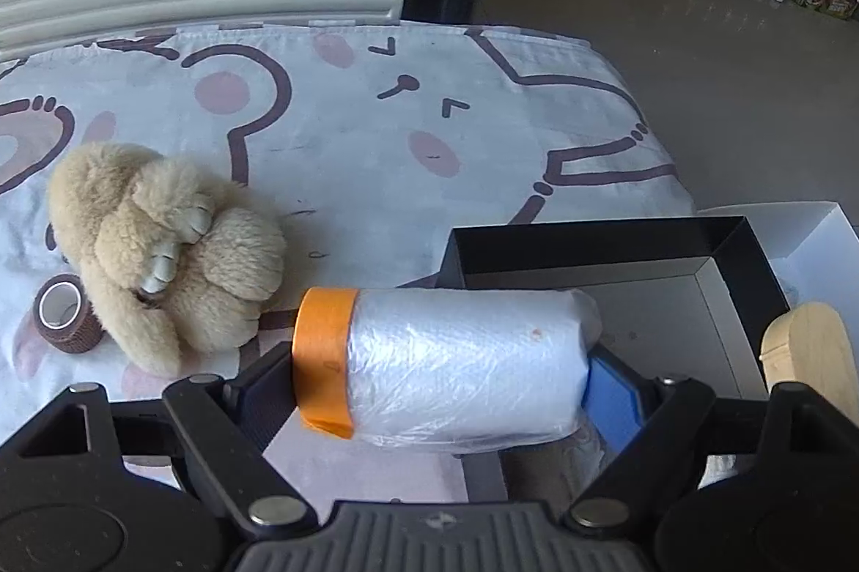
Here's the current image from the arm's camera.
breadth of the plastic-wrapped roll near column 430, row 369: 4.3 cm
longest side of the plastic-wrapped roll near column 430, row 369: 7.2 cm
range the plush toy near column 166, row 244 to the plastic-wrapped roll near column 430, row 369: 17.9 cm
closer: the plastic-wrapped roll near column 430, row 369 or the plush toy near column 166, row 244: The plastic-wrapped roll
